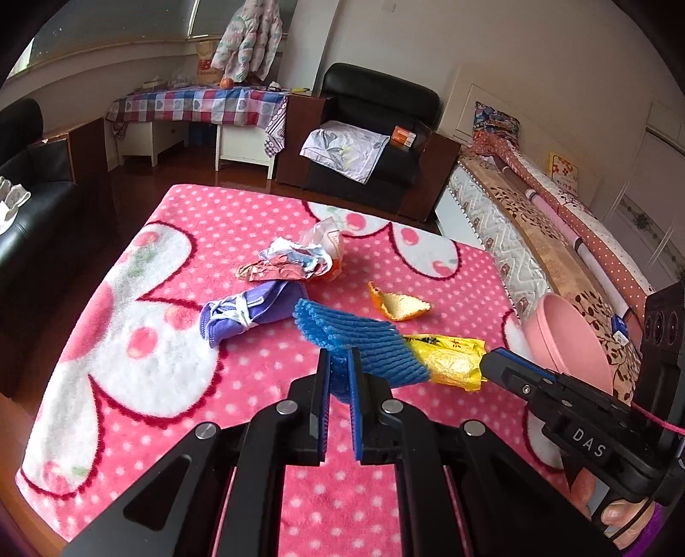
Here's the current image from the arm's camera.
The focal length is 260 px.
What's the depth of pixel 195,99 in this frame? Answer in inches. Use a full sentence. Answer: Along the camera's viewing axis, pixel 195,99 is 40.0 inches out.
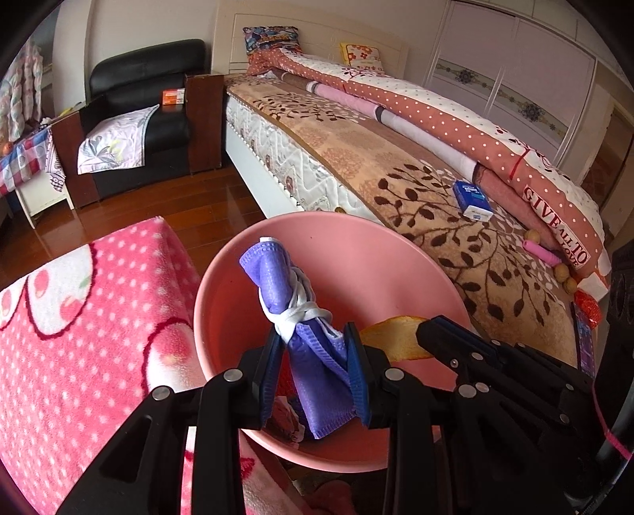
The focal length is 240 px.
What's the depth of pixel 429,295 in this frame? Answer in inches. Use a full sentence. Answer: Along the camera's viewing axis, pixel 429,295 is 9.2 inches out.
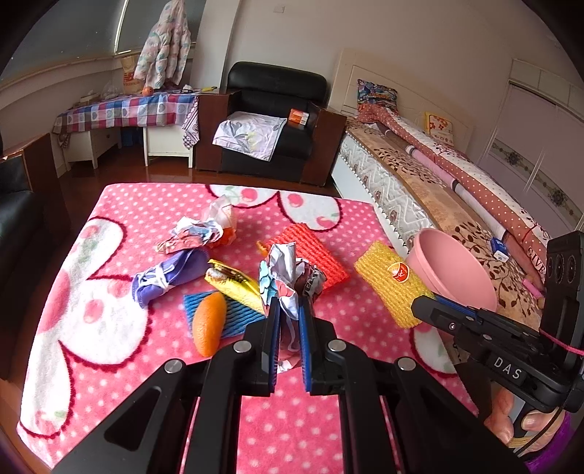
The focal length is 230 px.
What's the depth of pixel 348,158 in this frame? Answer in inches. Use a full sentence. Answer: Along the camera's viewing axis, pixel 348,158 is 49.2 inches out.
